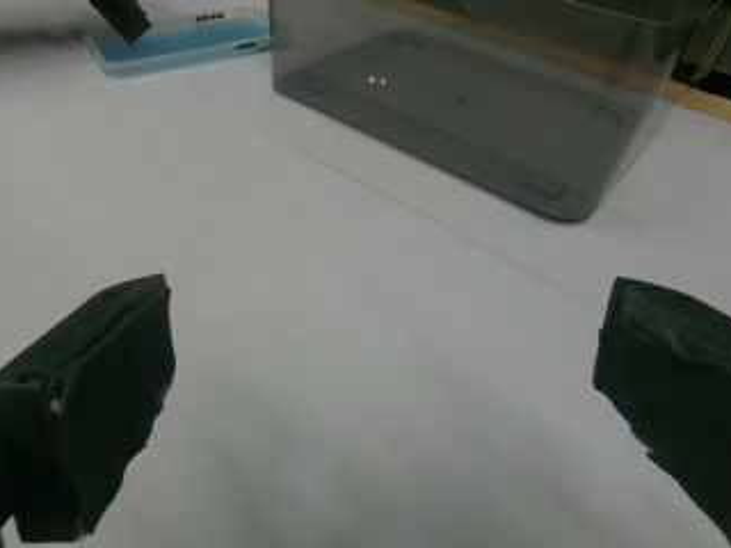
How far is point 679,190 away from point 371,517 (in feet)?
0.840

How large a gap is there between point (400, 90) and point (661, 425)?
228 mm

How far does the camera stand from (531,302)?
0.220 m

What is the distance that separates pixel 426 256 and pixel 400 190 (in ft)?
0.168

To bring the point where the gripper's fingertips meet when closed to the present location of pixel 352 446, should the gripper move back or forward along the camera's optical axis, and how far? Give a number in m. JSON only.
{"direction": "forward", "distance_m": 0.054}

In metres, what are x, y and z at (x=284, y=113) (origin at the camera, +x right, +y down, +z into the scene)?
(-0.053, -0.104, 0.317)

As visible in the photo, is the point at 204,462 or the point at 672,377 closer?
the point at 672,377

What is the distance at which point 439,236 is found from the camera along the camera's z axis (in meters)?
0.245

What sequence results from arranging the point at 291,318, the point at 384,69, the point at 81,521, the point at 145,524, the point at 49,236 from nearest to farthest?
the point at 81,521 < the point at 145,524 < the point at 291,318 < the point at 49,236 < the point at 384,69

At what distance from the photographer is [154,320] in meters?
0.079

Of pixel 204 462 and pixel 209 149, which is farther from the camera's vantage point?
pixel 209 149

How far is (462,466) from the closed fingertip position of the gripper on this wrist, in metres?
0.084

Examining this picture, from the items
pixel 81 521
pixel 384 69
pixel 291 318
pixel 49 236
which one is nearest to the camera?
pixel 81 521

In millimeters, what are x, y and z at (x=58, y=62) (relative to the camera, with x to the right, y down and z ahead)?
(-224, -154, 345)

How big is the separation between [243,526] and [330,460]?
0.109 feet

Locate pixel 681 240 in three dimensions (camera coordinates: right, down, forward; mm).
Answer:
(159, -17, 259)

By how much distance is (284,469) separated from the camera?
15.9cm

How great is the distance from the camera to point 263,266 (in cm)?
22.1

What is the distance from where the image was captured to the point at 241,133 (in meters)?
0.296

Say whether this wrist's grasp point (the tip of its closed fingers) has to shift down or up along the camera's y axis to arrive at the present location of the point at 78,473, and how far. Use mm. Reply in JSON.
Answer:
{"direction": "down", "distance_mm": 19}

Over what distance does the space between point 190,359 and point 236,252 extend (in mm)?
59

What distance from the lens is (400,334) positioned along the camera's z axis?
0.659 feet

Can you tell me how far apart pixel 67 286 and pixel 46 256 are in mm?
23

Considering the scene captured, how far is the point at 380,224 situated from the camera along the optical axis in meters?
0.247

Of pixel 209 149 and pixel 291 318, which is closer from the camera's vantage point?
pixel 291 318

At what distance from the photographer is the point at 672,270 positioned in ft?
0.794

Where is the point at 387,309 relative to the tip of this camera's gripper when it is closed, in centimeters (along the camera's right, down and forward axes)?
(0.7, 0.8, 9.7)
